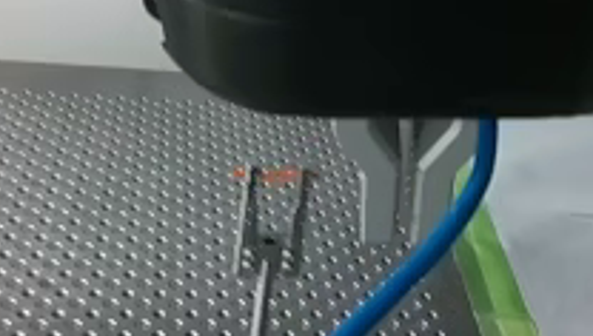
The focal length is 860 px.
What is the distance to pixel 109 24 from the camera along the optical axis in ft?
4.29

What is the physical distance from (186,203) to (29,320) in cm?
16.4

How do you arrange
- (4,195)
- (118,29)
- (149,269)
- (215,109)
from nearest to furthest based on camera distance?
(149,269) < (4,195) < (215,109) < (118,29)

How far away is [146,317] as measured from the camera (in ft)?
1.78

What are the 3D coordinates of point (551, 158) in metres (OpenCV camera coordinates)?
(0.240, -0.009, 0.805)

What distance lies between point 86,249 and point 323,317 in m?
0.17

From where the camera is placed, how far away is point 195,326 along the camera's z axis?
0.54m

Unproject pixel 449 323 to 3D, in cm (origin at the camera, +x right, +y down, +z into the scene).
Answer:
(10.1, 10.3, 56.9)

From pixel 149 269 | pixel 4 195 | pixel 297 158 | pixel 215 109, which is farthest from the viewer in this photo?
pixel 215 109

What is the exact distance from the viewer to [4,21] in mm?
1286

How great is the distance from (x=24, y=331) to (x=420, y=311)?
250mm

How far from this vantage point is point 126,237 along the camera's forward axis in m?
0.61

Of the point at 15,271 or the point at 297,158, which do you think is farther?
the point at 297,158

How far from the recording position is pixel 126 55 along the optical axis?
1.33m

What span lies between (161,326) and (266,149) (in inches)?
9.68

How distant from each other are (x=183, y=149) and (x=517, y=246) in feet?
0.93

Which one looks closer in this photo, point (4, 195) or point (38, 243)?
point (38, 243)

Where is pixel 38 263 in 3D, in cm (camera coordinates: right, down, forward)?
(-16.9, 6.3, 58.0)

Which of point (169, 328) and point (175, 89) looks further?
point (175, 89)

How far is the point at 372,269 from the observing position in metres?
0.61

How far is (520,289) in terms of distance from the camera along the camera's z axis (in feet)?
2.02

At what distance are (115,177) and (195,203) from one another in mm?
69

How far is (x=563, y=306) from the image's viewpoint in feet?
1.99
